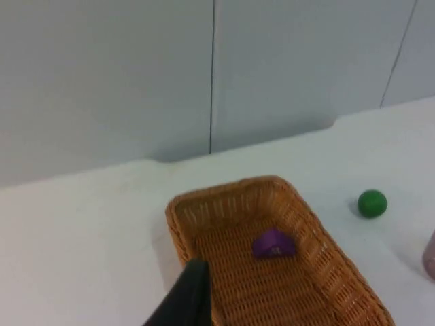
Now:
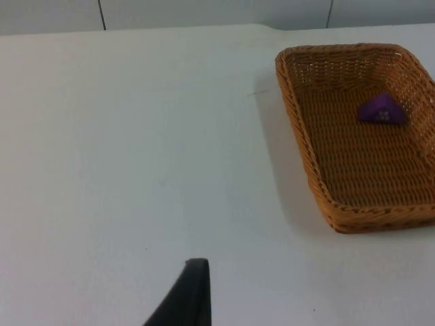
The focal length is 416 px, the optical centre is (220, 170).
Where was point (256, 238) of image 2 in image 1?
out of view
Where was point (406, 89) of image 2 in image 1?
[290, 217]
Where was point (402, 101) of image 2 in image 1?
[289, 229]
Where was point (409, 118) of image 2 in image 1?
[299, 248]
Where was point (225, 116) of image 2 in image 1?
[122, 278]
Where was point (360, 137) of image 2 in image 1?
[259, 277]
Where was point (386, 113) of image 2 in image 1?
[277, 248]
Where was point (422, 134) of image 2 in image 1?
[313, 265]
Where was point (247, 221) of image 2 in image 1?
out of view
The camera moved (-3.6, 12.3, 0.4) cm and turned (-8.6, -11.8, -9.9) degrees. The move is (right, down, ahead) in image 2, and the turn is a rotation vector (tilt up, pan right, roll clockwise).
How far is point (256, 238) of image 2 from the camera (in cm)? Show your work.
Match in image 1: out of view, so can't triangulate
Depth: about 46.8 cm
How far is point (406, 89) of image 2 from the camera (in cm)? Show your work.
Match in image 1: (290, 217)
Lens distortion: small
Without the rotation = (290, 217) rotated by (8.6, 11.8, 9.9) degrees = (377, 175)
Disparity in y = 175 - 89 = 86 px
Pixels from centre = 175 - 170 = 5 px
Depth = (focal length * move down - pixels from centre * move ahead) / disparity = (416 * 12.3 - 5 * 0.4) / 86 = (5116.8 - 2) / 86 = 5114.8 / 86 = 59.5 cm
